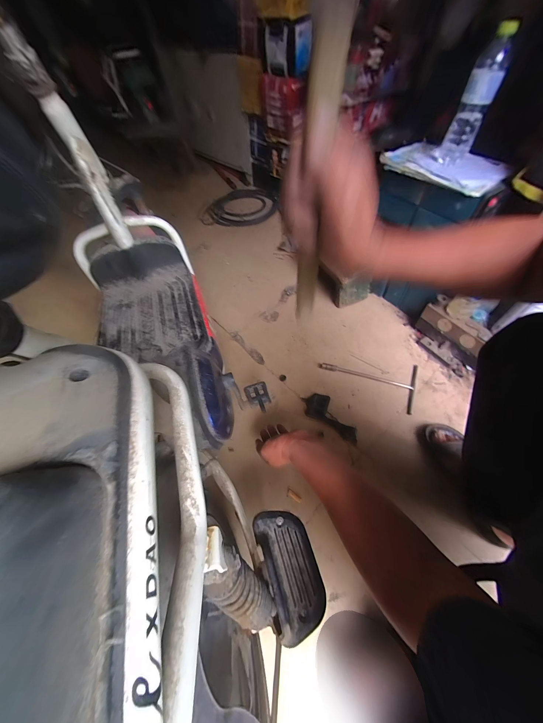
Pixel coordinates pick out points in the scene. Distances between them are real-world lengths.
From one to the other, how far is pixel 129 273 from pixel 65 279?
66.7cm

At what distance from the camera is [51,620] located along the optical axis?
97mm

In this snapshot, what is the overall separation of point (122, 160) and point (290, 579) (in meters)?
2.137

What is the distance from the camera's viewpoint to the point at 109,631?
0.351ft

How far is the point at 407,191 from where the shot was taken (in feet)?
2.340

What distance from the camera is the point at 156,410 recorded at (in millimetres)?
303

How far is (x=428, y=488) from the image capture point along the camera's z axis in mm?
616

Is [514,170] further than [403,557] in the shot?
Yes

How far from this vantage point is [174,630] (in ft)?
0.486

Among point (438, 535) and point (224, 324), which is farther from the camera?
point (224, 324)

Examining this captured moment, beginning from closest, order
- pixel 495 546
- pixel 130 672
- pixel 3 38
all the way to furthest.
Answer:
pixel 130 672, pixel 3 38, pixel 495 546

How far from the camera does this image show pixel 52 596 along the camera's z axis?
10.0cm

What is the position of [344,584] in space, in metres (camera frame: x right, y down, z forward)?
(0.159, 0.485, 0.536)

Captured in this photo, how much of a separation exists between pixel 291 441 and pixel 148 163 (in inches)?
75.76

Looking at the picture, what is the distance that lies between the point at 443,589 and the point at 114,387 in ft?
1.229

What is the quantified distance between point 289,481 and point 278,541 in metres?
0.278

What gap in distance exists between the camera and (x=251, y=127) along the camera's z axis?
1.443m

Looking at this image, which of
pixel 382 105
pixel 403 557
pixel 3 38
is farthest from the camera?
pixel 382 105

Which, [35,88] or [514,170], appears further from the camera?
[514,170]

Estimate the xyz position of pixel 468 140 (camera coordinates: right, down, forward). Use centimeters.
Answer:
(52.1, -58.5, 65.3)

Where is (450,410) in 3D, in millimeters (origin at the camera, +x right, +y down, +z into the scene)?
(539, 147, 743)

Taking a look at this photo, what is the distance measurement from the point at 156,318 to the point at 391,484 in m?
0.716

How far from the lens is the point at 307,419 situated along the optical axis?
0.734 meters
